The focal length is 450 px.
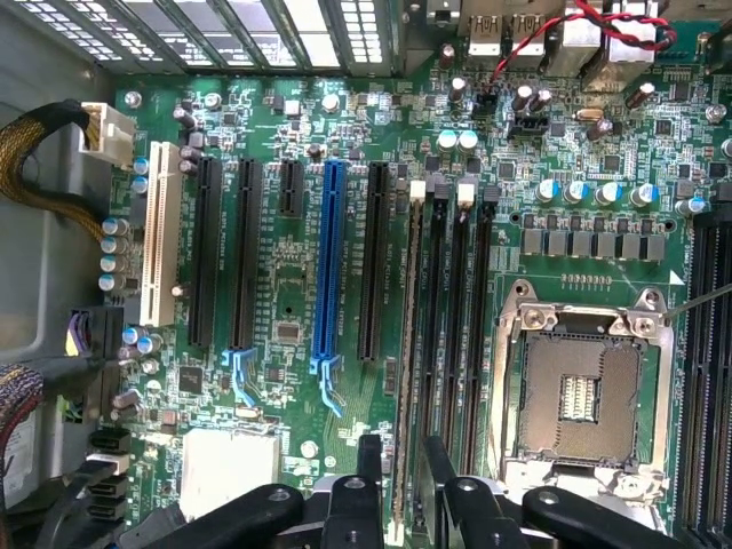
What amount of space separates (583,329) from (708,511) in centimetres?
9.3

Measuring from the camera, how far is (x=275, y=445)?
21.2 cm

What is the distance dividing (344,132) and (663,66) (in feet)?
0.478

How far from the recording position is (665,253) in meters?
0.198

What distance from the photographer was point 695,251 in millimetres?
196

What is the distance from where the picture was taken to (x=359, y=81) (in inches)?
8.39

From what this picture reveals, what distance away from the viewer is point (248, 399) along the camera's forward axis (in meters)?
0.203

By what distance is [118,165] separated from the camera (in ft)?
0.722

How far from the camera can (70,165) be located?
8.29 inches

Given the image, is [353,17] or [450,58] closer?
[353,17]

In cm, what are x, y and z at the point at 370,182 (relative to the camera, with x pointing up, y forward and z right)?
(4.4, 20.4, 0.2)

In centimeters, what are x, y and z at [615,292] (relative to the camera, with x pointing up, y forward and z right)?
(-0.6, 20.0, 11.2)

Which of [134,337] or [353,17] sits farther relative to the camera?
[134,337]

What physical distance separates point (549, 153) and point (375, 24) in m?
0.095

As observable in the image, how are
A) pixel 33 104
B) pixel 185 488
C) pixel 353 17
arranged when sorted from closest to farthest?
pixel 353 17 → pixel 33 104 → pixel 185 488

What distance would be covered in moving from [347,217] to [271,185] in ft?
0.132

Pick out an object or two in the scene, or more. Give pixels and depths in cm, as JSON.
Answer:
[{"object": "thin strip", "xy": [411, 344], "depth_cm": 20.8}]

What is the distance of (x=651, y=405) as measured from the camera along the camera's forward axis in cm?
19.9
